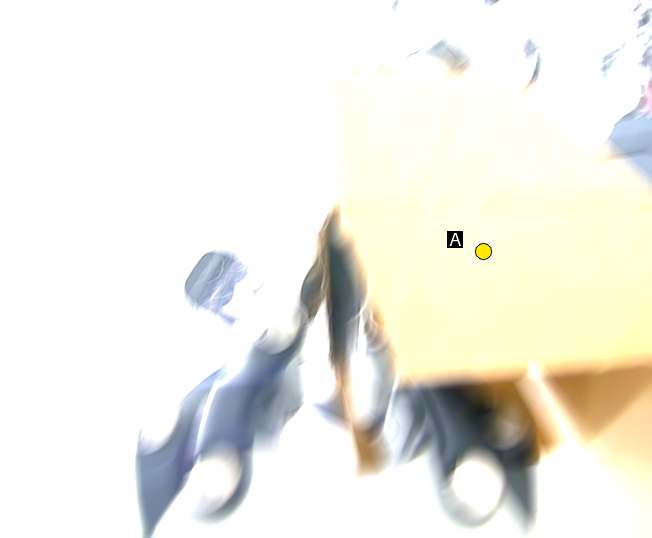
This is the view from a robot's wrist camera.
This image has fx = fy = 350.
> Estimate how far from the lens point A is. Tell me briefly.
About 0.08 m from the camera.
